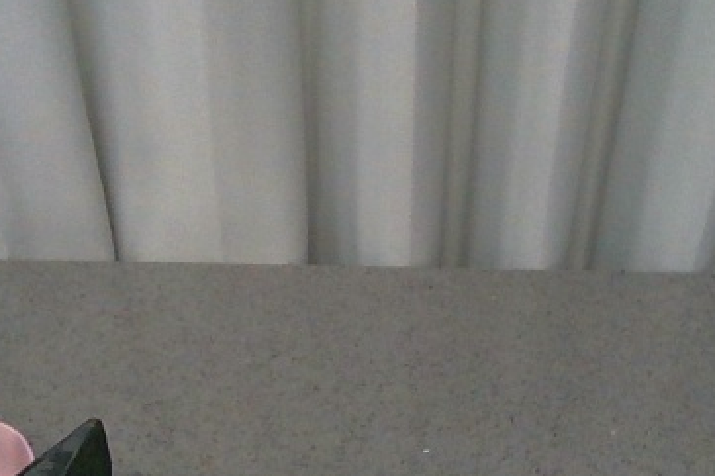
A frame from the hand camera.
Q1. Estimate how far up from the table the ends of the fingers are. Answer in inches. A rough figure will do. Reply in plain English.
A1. To bring its tips level with the table, the hand must descend 11 inches.

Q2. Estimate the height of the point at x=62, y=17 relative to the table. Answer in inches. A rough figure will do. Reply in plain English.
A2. Measured up from the table, the point at x=62, y=17 is at 9 inches.

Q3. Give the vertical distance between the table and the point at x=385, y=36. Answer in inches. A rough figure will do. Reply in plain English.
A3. The point at x=385, y=36 is 8 inches above the table.

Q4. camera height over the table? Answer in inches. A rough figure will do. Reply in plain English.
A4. The lens's height over the table is 14 inches.

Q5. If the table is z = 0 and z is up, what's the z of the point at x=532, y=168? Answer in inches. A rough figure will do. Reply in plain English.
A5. Relative to the table, the height of the point at x=532, y=168 is 4 inches.

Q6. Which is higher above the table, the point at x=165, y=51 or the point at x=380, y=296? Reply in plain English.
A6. The one that's higher is the point at x=165, y=51.

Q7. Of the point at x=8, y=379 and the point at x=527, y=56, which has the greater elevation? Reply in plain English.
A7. Of the point at x=8, y=379 and the point at x=527, y=56, the point at x=527, y=56 is higher.

